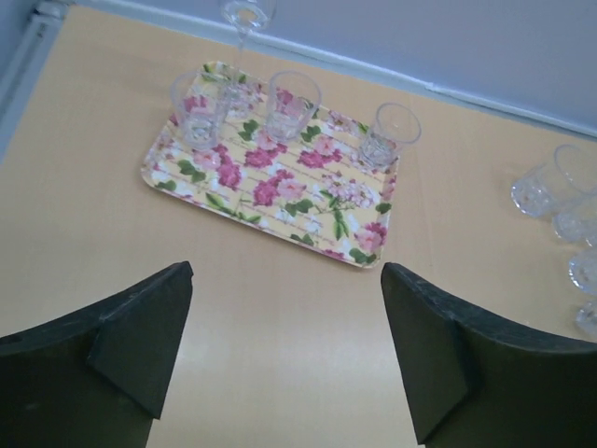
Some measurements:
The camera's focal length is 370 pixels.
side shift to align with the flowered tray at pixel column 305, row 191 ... right: 1.2 cm
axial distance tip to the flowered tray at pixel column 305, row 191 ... 24.5 cm
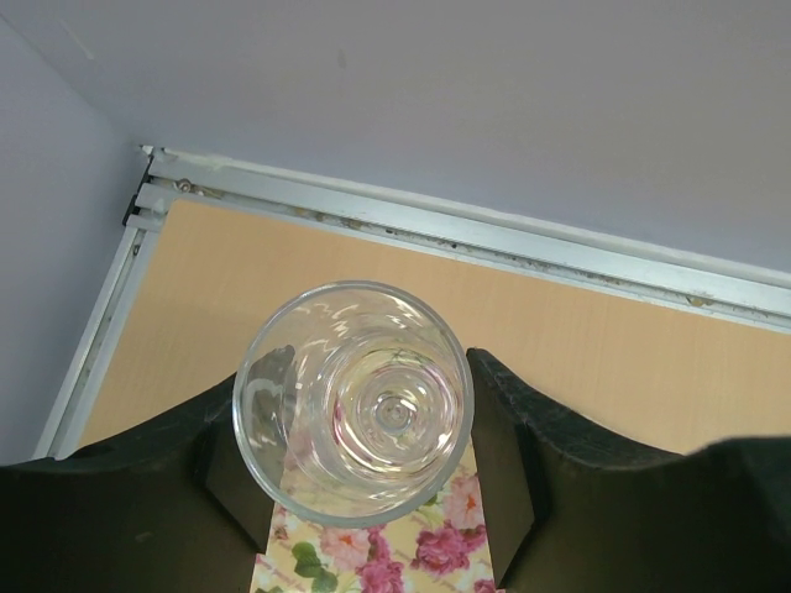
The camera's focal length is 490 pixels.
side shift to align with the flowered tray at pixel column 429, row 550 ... right: 2.5 cm
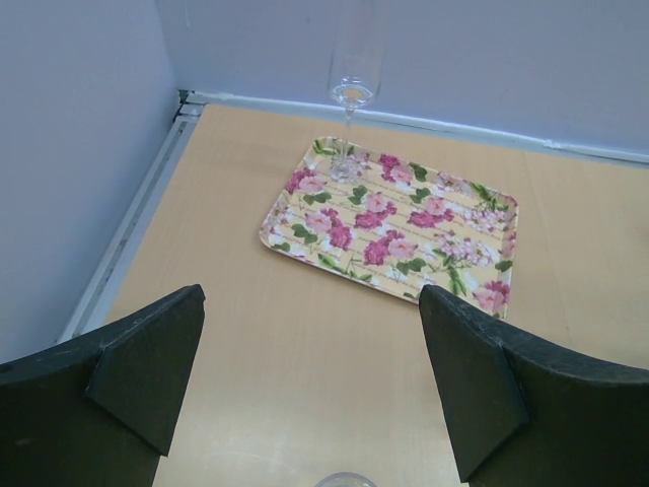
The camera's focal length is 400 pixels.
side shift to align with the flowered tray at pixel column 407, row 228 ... right: 10.8 cm
